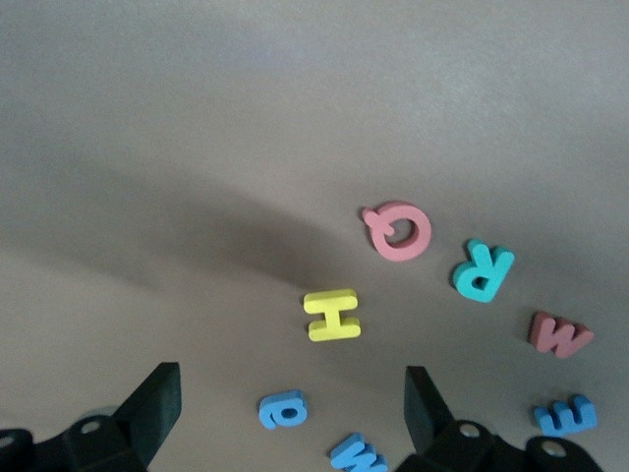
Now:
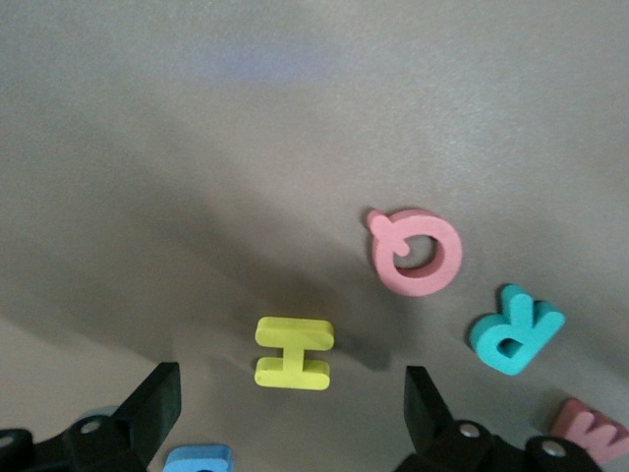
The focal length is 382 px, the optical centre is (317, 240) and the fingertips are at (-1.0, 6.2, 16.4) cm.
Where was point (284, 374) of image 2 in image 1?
[328, 330]
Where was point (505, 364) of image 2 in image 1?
[481, 295]
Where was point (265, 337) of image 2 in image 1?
[311, 307]
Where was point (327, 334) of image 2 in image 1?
[352, 297]
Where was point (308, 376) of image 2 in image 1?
[344, 328]
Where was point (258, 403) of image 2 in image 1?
[314, 354]
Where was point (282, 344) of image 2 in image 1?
[323, 310]
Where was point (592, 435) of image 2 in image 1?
[557, 335]
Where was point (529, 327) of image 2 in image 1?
[490, 266]
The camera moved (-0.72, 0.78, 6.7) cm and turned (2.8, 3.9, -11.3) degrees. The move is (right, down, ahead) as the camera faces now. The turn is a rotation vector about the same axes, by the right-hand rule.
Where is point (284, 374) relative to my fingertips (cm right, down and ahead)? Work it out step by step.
In image 1: (328, 330)
Lens distortion: small
With the camera's turn undone = (328, 330) rotated by (-2.8, -3.9, 11.3) degrees = (282, 348)
Shift in y = 348 - 374 = -26 px
Pixels from centre = 348 - 240 = 108 px
Depth = (focal length · move down - pixels from centre · move ahead) / shift = (382 · 0.78 - 108 · 6.7) / (-26) = (297.96 - 723.6) / (-26) = -425.64 / (-26) = 16.4 cm
Right of the camera = (x - centre x) · depth / focal length = (284 - 317) · 16.4 / 382 = -1.4 cm
Down from the camera = (y - centre y) · depth / focal length = (374 - 240) · 16.4 / 382 = 5.8 cm
From the fingertips = (right, down, depth) - fingertips = (-1.4, 5.8, 16.4) - (-1.0, 6.2, 16.4) = (-0.4, -0.4, 0.0) cm
Between the fingers? yes
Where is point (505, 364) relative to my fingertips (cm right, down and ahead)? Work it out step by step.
In image 1: (481, 295)
Lens distortion: small
With the camera's turn undone = (481, 295) rotated by (-2.8, -3.9, 11.3) degrees = (437, 341)
Shift in x = 437 - 505 = -68 px
Pixels from centre = 437 - 317 = 120 px
Depth = (focal length · move right - pixels from centre · move ahead) / shift = (382 · (-0.72) - 120 · 6.7) / (-68) = (-275.04 - 804) / (-68) = -1079.04 / (-68) = 15.9 cm
Right of the camera = (x - centre x) · depth / focal length = (505 - 317) · 15.9 / 382 = 7.8 cm
Down from the camera = (y - centre y) · depth / focal length = (364 - 240) · 15.9 / 382 = 5.2 cm
From the fingertips = (right, down, depth) - fingertips = (7.8, 5.2, 15.9) - (-1.0, 6.2, 16.4) = (8.8, -1.0, -0.5) cm
Between the fingers? no
